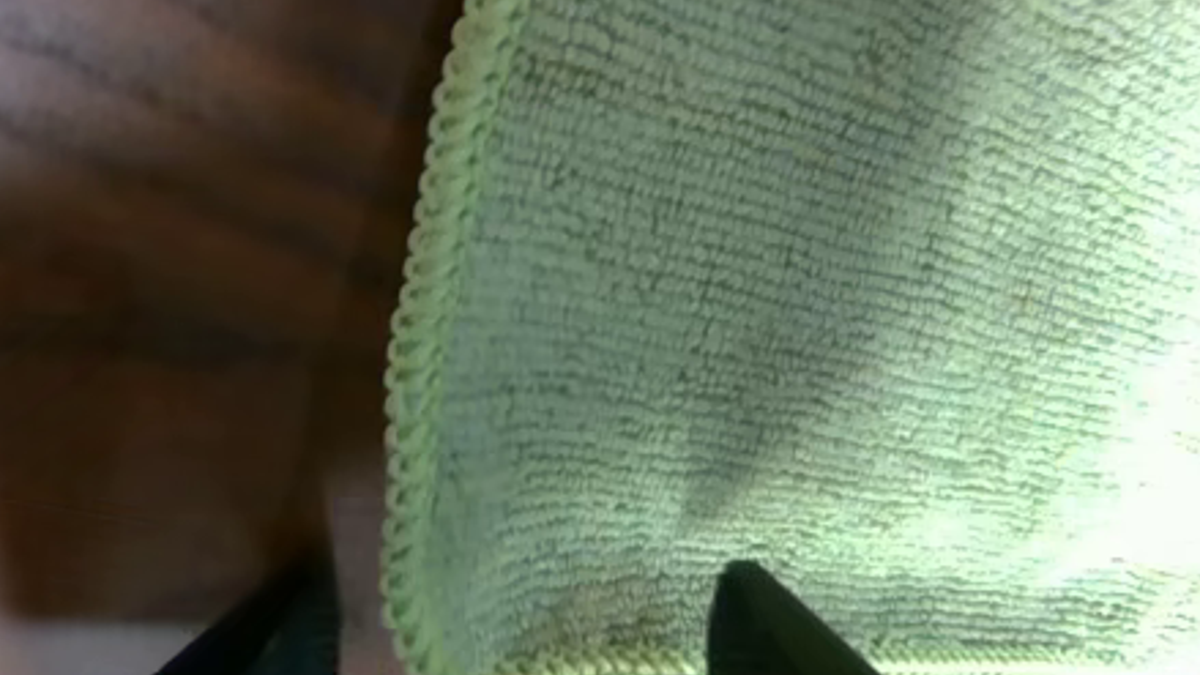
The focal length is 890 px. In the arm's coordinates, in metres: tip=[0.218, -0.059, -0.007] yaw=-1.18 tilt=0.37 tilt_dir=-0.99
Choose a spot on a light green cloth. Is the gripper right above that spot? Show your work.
Light green cloth: at (895, 307)
Going straight down, the gripper lands at: (506, 605)
Gap right in the image ≈ 0.045 m
Gap up in the image ≈ 0.029 m
Image right, in the arm's axes = (cos(yaw), sin(yaw)) = (cos(-1.18), sin(-1.18)) = (0.381, -0.925)
Image up, in the arm's axes = (-sin(yaw), cos(yaw)) = (0.925, 0.381)
Move = gap right × image right + gap up × image up = 0.045 × (0.381, -0.925) + 0.029 × (0.925, 0.381) = (0.044, -0.031) m
Goal = tip + move = (0.218, -0.059) + (0.044, -0.031) = (0.262, -0.090) m
Distance to move = √(0.044² + (-0.031)²) = 0.054 m
Lined up (within 0.02 m)? 0.054 ≥ 0.02, so no
